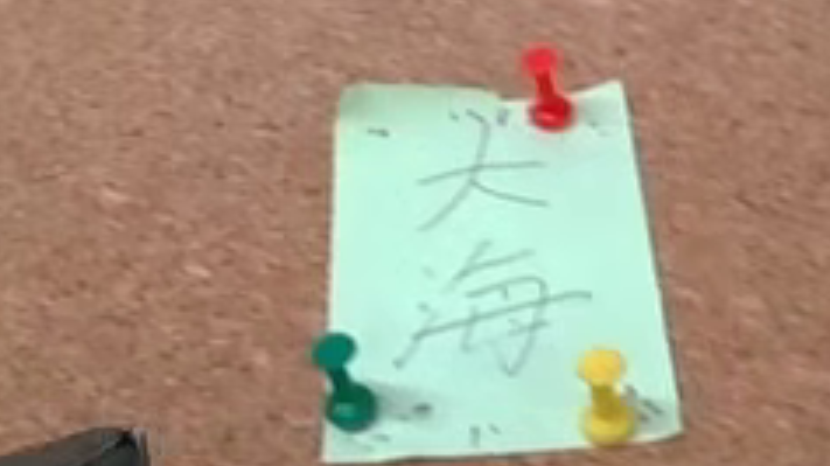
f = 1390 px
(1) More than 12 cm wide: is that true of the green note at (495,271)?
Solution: no
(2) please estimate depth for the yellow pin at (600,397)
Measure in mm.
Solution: 183 mm
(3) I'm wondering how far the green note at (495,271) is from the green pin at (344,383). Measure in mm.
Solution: 33 mm
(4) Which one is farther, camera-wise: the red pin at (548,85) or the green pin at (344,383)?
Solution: the red pin
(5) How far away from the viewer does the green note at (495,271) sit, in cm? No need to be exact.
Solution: 21 cm
